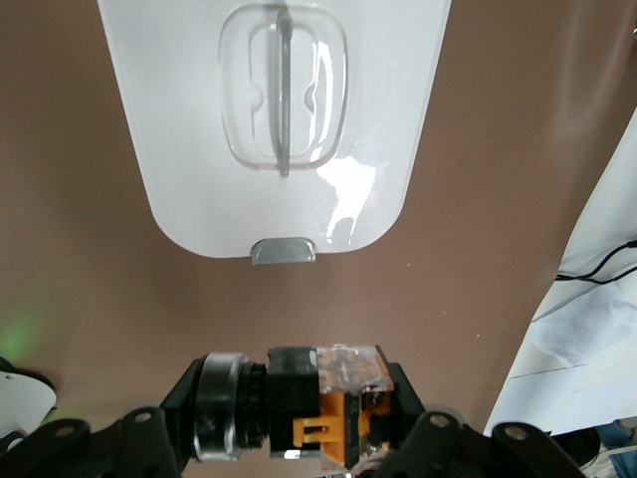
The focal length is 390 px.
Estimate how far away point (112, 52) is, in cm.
26.2
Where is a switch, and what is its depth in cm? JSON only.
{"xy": [328, 402], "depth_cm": 11.7}
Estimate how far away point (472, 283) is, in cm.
69.8
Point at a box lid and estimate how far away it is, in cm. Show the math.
Pixel: (189, 150)
Opposite edges: (130, 132), (421, 132)
Apparent span = 421 - 130 = 291 px
Physical span: about 23.5 cm
Distance = focal length * physical span / apparent span = 390 * 23.5 / 291 = 31.5 cm
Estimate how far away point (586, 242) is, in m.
0.676
